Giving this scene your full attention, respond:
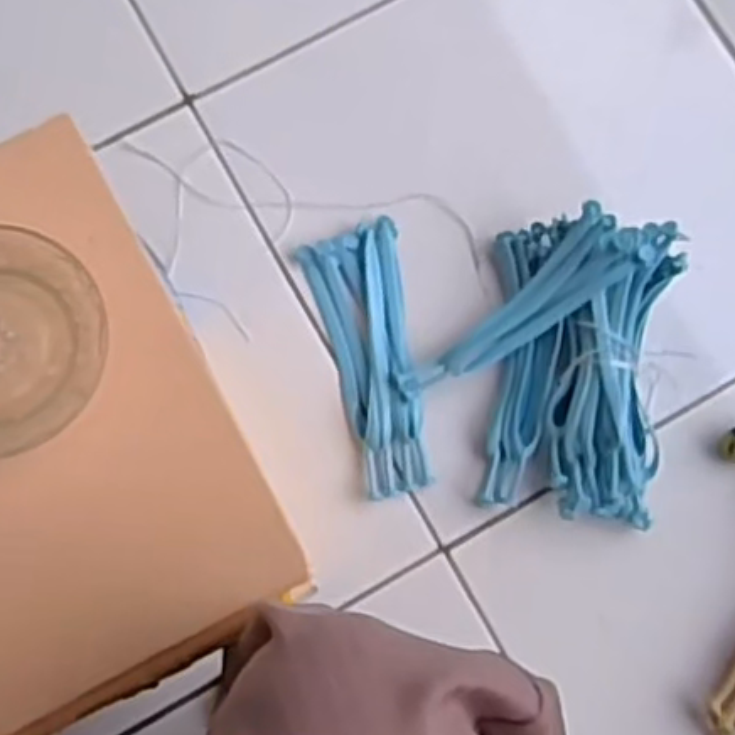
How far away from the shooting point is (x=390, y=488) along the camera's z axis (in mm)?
745

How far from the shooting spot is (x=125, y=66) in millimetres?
958

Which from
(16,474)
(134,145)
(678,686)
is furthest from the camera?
(134,145)

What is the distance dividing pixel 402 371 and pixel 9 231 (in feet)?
1.059

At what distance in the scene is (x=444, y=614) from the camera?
2.409 feet

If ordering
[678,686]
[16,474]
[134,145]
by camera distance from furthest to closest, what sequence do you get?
1. [134,145]
2. [678,686]
3. [16,474]

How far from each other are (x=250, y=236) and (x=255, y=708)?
48.3 cm

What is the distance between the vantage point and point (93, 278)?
51.6cm

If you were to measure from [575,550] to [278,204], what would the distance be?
339 mm

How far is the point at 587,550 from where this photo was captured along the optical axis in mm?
728

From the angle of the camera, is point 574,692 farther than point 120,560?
Yes

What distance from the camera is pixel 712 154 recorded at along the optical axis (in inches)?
31.69

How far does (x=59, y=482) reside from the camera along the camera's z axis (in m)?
0.498

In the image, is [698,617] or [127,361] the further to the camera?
[698,617]

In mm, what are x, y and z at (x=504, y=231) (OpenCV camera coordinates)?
(103, -102, 769)

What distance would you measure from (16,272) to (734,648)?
0.528 meters

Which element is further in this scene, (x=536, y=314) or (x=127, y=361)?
(x=536, y=314)

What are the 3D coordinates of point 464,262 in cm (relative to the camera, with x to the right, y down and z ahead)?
(7.3, -8.0, 77.6)

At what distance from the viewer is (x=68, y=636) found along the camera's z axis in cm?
49.3

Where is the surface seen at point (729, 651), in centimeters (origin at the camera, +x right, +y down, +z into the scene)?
(25.0, 19.6, 71.2)

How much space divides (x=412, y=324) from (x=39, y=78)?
17.52 inches

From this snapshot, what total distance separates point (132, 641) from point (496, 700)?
197 millimetres

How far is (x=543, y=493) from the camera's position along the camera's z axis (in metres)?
0.732
